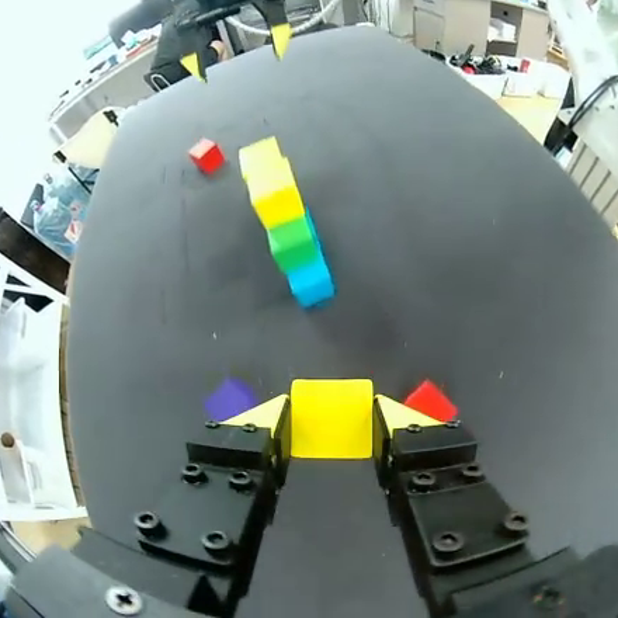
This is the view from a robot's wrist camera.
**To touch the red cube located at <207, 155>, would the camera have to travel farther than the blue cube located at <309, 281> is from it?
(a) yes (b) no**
(a)

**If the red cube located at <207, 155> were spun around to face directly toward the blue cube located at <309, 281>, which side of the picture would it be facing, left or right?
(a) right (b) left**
(a)

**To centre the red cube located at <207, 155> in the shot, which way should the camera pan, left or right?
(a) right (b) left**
(b)

